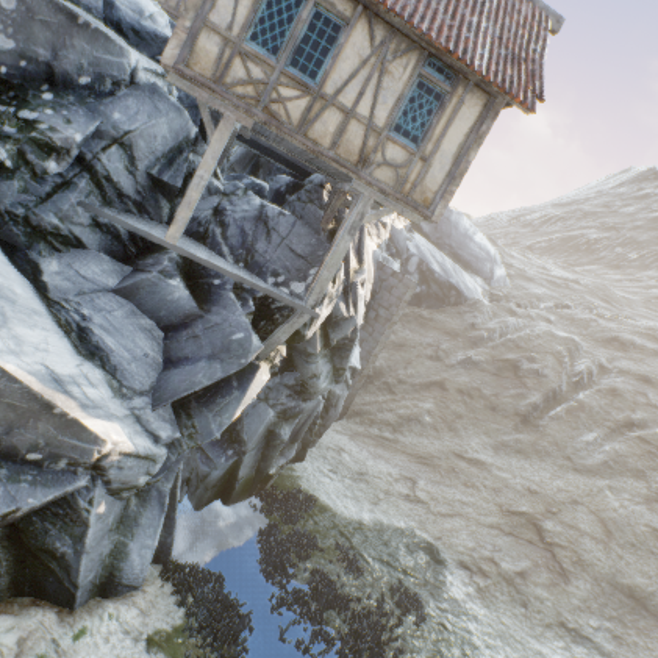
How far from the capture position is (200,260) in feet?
34.7

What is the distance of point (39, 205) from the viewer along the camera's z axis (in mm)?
9460

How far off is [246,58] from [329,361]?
363 inches

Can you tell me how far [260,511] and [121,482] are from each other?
6.99 metres

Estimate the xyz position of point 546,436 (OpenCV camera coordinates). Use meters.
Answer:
(11.43, 5.58, 25.99)

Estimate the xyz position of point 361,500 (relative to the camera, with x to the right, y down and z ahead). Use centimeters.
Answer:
(126, 622, 1859)

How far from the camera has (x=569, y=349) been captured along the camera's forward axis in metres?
34.7

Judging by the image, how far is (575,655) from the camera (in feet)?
47.8

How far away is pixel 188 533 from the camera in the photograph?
536 inches

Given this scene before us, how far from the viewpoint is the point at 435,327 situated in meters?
34.6

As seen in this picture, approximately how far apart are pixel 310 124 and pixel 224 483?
10.4 metres

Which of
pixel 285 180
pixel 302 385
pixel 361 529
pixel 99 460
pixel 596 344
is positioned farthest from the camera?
pixel 596 344

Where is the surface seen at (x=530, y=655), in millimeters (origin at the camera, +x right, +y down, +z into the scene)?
(5618, 8989, 14082)

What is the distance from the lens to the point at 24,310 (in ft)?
27.6

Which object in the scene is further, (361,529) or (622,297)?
(622,297)

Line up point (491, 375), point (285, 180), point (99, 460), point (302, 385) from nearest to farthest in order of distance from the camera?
point (99, 460) → point (285, 180) → point (302, 385) → point (491, 375)

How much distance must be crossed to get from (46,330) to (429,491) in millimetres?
15906

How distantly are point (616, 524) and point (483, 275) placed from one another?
92.5 ft

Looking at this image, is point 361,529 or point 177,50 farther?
point 361,529

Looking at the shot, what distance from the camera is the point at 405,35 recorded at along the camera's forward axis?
970 cm

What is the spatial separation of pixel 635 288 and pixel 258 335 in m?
70.7

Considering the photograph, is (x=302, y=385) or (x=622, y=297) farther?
(x=622, y=297)

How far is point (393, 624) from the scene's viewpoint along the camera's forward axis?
13.3 m
